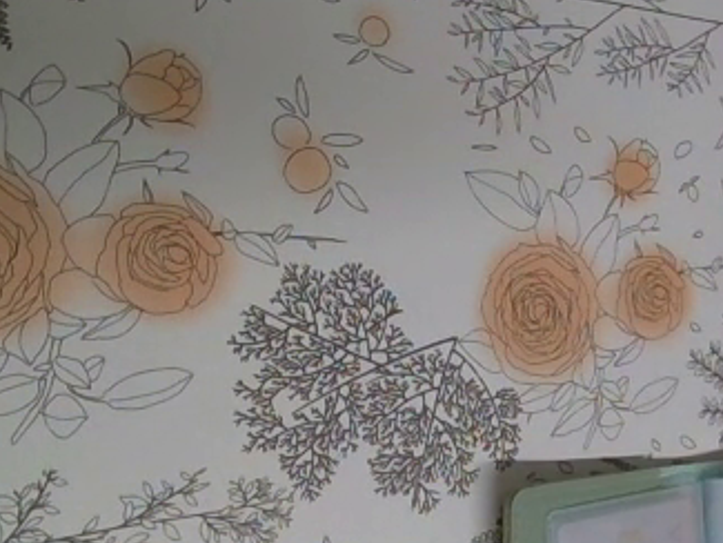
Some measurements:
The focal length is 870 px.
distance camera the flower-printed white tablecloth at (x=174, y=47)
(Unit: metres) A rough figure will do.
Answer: 0.22
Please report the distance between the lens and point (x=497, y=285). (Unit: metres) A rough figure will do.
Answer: 0.24
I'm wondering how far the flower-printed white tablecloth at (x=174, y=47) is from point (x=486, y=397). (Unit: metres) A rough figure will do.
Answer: 0.12
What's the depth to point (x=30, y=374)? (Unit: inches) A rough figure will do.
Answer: 8
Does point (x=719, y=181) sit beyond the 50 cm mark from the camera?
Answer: no
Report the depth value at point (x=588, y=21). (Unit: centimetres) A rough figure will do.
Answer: 26
